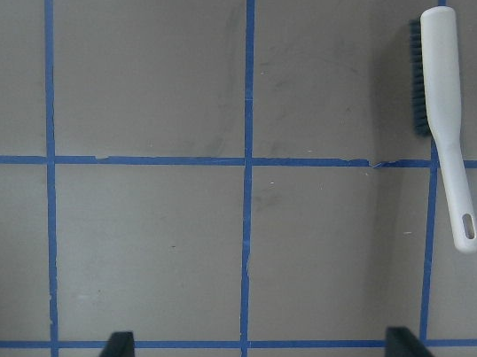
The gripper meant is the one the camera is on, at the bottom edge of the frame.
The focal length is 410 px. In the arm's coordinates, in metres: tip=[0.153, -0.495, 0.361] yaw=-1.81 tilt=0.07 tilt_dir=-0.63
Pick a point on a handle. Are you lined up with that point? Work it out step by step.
Handle: pixel (462, 216)
Spot straight below the gripper: (230, 225)
Gap right in the picture: about 0.254 m
Gap up in the picture: about 0.016 m
Picture right, in the arm's axes = (cos(yaw), sin(yaw)) = (cos(-1.81), sin(-1.81)) = (-0.237, -0.972)
Picture up, in the arm's axes = (-sin(yaw), cos(yaw)) = (0.972, -0.237)
Move = gap right * picture right + gap up * picture up = 0.254 * (-0.237, -0.972) + 0.016 * (0.972, -0.237) = (-0.045, -0.251) m
Goal = tip + move = (0.153, -0.495) + (-0.045, -0.251) = (0.108, -0.746) m
Length of the move = sqrt((-0.045)^2 + (-0.251)^2) = 0.255 m
Lined up (within 0.02 m)? 0.255 >= 0.02, so no
